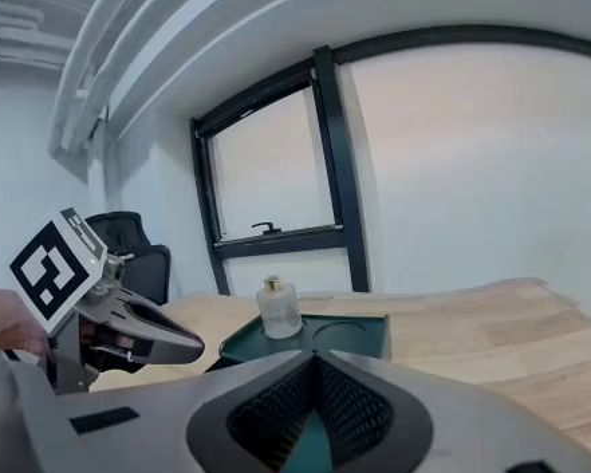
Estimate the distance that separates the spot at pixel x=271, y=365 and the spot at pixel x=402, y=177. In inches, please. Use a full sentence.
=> The vector from the spot at pixel x=271, y=365 to the spot at pixel x=402, y=177 has a length of 33.9 in.
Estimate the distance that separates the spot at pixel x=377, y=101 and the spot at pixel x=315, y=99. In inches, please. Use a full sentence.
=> The vector from the spot at pixel x=377, y=101 to the spot at pixel x=315, y=99 has a length of 10.6 in.
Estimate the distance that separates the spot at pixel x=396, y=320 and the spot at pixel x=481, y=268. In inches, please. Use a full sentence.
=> The vector from the spot at pixel x=396, y=320 to the spot at pixel x=481, y=268 has a length of 24.7 in.
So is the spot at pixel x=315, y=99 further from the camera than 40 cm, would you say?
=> yes
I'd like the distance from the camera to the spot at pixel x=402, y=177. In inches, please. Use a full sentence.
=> The distance between the lens and the spot at pixel x=402, y=177 is 29.6 in.
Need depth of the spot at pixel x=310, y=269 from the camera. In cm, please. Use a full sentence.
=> The spot at pixel x=310, y=269 lies at roughly 96.9 cm from the camera.
